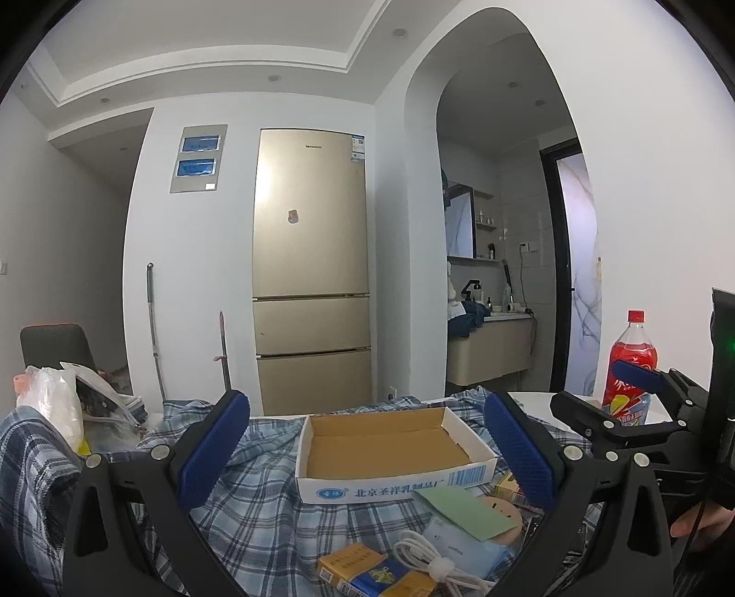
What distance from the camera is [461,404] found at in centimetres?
49.6

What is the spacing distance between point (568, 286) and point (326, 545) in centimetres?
216.7

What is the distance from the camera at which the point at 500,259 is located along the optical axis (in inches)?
88.08

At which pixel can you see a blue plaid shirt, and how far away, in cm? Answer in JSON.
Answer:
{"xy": [257, 496], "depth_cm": 26.8}

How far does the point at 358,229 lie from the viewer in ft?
4.17

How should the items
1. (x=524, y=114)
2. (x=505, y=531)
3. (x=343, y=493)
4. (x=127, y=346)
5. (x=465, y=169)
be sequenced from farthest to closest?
(x=465, y=169), (x=524, y=114), (x=127, y=346), (x=343, y=493), (x=505, y=531)

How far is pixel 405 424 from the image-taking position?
45.0 centimetres

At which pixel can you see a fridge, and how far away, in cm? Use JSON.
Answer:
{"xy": [313, 276], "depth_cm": 121.0}

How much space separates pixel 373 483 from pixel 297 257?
105.2cm

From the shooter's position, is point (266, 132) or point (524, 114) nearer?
point (266, 132)

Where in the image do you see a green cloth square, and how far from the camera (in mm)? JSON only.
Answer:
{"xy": [464, 510], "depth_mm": 204}

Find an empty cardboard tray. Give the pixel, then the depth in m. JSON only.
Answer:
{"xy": [391, 448], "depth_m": 0.399}

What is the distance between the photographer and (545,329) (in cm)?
188.5

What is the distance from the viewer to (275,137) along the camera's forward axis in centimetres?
110.2

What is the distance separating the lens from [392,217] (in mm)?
1626

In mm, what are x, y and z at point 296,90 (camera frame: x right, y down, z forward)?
(-518, -1590, 1540)

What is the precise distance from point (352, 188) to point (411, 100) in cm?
79.8

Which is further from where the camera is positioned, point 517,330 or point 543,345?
point 543,345

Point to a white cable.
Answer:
(437, 560)

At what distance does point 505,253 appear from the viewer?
2.25 metres

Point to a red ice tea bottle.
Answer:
[634,351]

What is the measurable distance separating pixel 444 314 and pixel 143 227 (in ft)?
6.34

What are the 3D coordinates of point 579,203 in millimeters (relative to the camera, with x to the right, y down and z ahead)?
(1551, -781, 1531)
